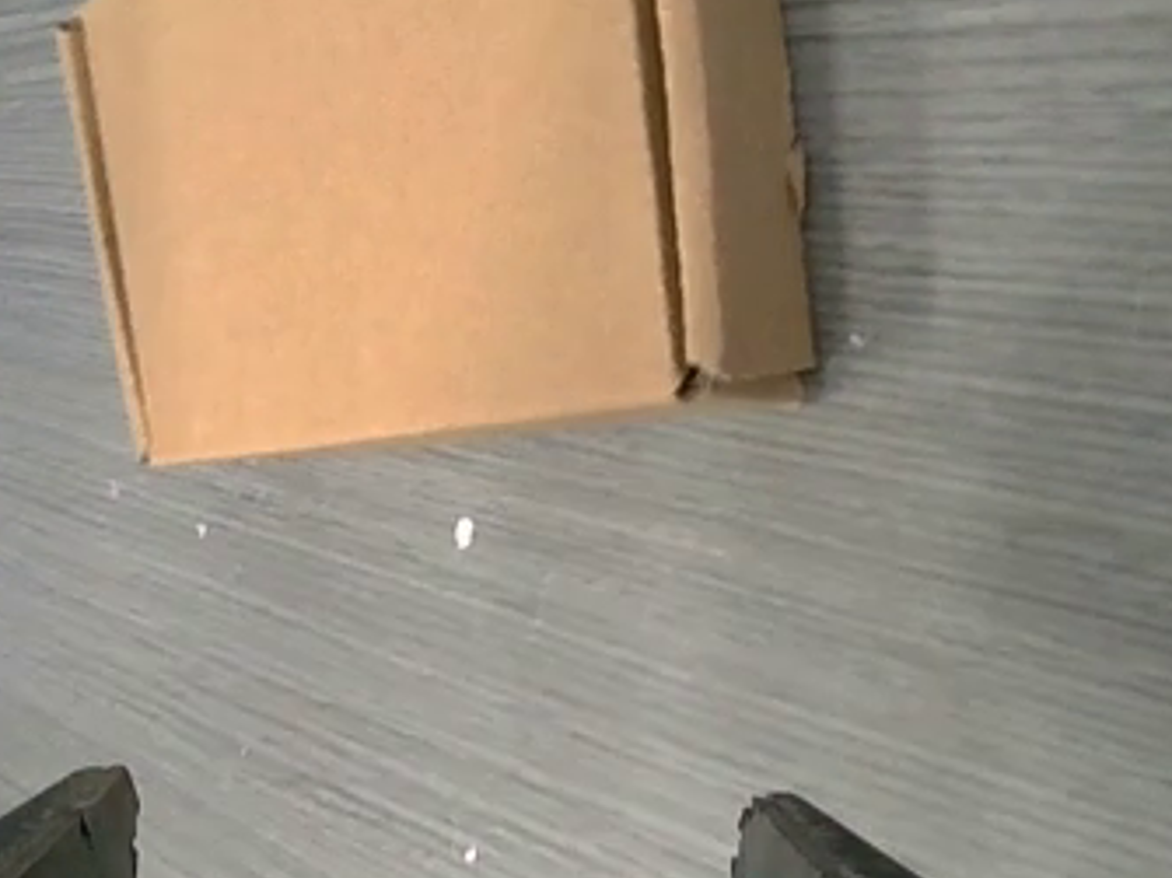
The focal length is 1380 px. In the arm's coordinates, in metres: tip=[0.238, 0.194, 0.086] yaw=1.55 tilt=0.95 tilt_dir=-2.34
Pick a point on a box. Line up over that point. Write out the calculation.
Box: at (439, 155)
Where the gripper would land: (798, 670)
Error right in the image ≈ -0.046 m
Error up in the image ≈ 0.071 m
Image right, in the arm's axes = (cos(yaw), sin(yaw)) = (cos(1.55), sin(1.55)) = (0.021, 1.000)
Image up, in the arm's axes = (-sin(yaw), cos(yaw)) = (-1.000, 0.021)
Move = error right · image right + error up · image up = -0.046 · (0.021, 1.000) + 0.071 · (-1.000, 0.021) = (-0.072, -0.045) m
Goal = tip + move = (0.238, 0.194) + (-0.072, -0.045) = (0.166, 0.149) m
Distance to move = √((-0.072)² + (-0.045)²) = 0.085 m
Lined up already (within 0.02 m)? 0.085 ≥ 0.02, so no
